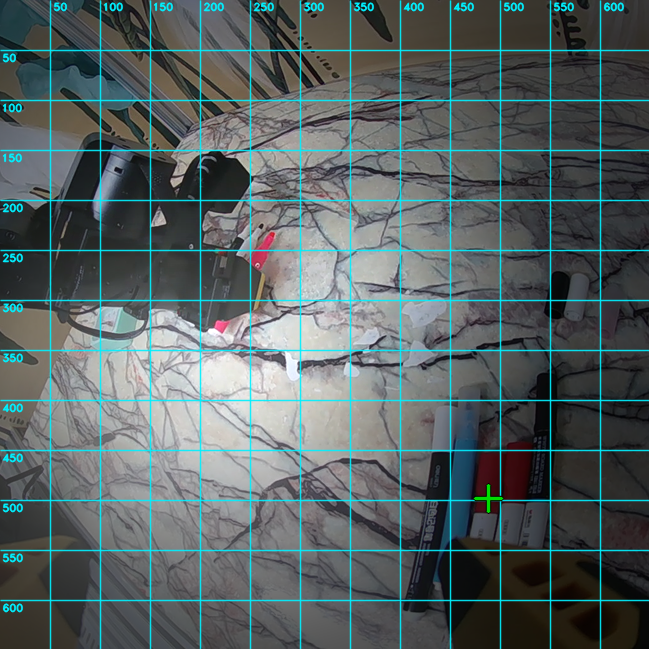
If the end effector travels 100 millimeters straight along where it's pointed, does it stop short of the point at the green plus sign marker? No
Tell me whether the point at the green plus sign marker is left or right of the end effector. Right
